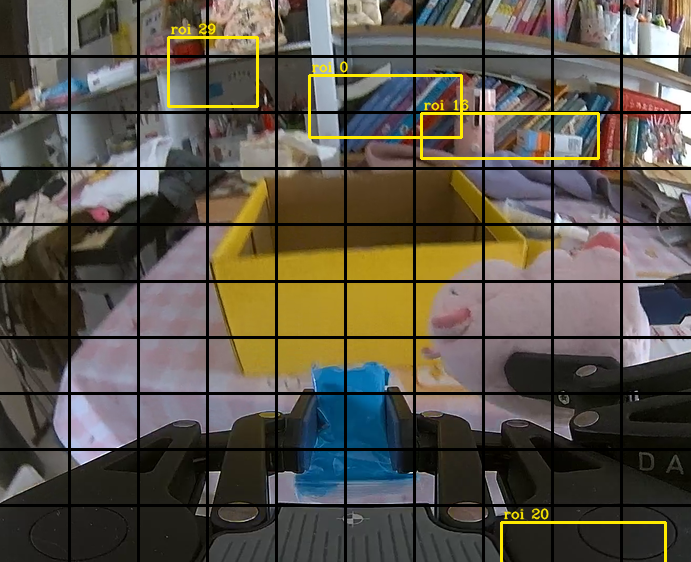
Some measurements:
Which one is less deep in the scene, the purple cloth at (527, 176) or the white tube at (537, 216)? Closer: the white tube
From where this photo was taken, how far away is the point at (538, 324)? About 5.4 inches.
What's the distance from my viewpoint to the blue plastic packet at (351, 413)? Around 5.4 inches.
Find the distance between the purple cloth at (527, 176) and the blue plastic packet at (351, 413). 27.5 inches or so.
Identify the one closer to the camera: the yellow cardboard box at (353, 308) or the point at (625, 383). The point at (625, 383) is closest.
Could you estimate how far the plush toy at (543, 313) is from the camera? It's 5.4 inches away.
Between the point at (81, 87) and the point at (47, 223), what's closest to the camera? The point at (47, 223), I think.
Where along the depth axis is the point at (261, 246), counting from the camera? I'd estimate 17.2 inches.
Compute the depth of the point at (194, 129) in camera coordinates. The depth is 37.9 inches.
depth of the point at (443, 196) About 18.2 inches from the camera.
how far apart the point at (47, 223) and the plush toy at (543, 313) ~34.9 inches
